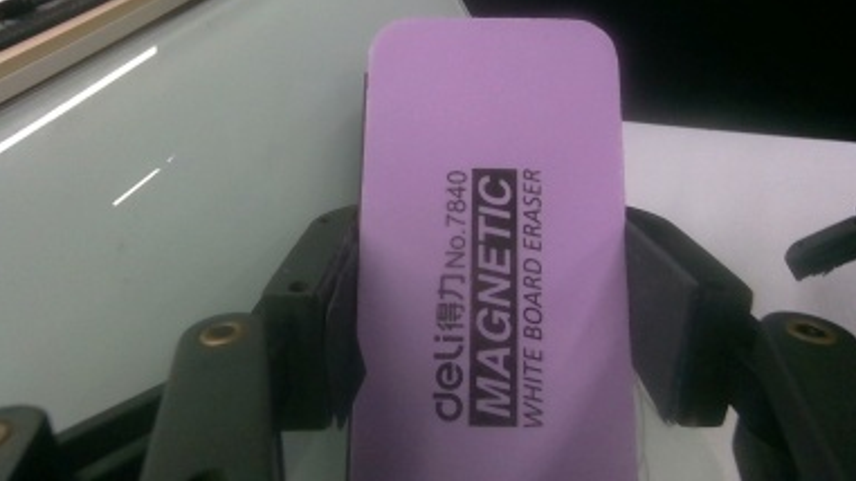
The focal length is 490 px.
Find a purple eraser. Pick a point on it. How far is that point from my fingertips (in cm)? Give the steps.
Where the fingertips would meet: pixel (479, 244), depth ~ 11.4 cm
Purple eraser: pixel (495, 398), depth ~ 7.9 cm
Forward = object depth - fingertip depth = 7.9 - 11.4 = -3.5 cm
Right of the fingertips ~ 0.0 cm
Down from the fingertips ~ 2.3 cm
Distance = sqrt(forward**2 + right**2 + down**2) = sqrt((-3.5)**2 + 0.0**2 + 2.3**2) = 4.2 cm
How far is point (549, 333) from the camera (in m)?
0.08
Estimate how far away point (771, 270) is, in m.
0.34
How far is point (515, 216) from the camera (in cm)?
8.0
